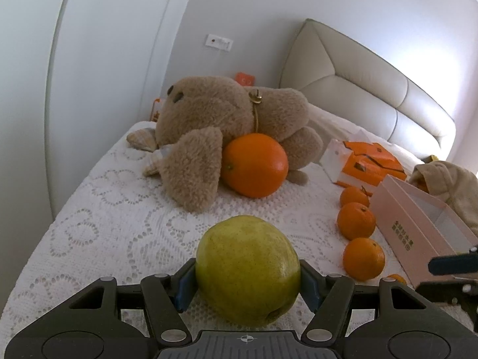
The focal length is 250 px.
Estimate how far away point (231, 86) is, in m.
0.252
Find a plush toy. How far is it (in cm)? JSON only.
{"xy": [212, 102], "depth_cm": 24.2}
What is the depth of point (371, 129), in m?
1.545
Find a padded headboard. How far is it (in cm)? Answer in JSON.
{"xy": [361, 79], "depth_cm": 137.5}
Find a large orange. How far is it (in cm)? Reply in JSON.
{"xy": [253, 164], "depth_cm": 24.1}
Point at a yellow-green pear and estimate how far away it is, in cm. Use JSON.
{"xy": [245, 267], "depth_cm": 11.0}
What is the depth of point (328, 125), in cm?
98.0
